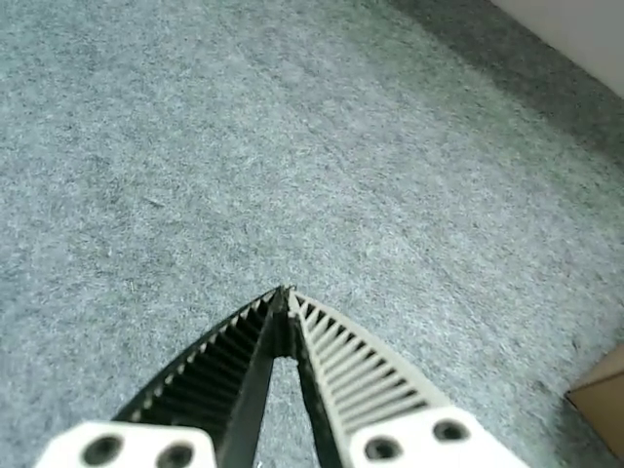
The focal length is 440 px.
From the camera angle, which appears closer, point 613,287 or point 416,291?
point 416,291

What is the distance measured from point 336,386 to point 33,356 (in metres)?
0.154

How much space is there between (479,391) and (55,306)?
0.201 meters

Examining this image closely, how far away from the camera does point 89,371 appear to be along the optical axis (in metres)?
0.186

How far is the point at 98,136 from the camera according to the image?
258mm

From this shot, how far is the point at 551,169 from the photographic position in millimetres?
321

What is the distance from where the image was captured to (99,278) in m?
0.210

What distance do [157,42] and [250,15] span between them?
0.083 meters

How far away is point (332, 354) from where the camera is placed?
0.102 m

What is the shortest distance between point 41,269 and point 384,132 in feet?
0.732

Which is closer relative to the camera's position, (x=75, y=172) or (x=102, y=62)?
(x=75, y=172)

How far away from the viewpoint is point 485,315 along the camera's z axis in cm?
23.9

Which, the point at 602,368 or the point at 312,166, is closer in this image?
the point at 602,368

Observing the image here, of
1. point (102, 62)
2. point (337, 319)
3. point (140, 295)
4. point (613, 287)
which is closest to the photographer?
point (337, 319)

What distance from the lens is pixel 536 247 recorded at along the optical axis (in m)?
0.275

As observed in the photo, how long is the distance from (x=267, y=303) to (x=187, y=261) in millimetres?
113

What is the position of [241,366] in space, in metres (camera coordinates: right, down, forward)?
(-0.016, 0.029, 0.098)

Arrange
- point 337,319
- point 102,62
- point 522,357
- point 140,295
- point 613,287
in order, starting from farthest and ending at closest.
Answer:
point 102,62 → point 613,287 → point 522,357 → point 140,295 → point 337,319

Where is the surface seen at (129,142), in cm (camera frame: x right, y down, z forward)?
(-10.7, -5.3, 25.9)

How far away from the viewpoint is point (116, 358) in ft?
0.627

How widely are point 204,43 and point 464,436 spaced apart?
0.322 m

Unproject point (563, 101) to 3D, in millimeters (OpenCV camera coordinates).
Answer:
(214, -112, 375)

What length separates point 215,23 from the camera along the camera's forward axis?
342mm
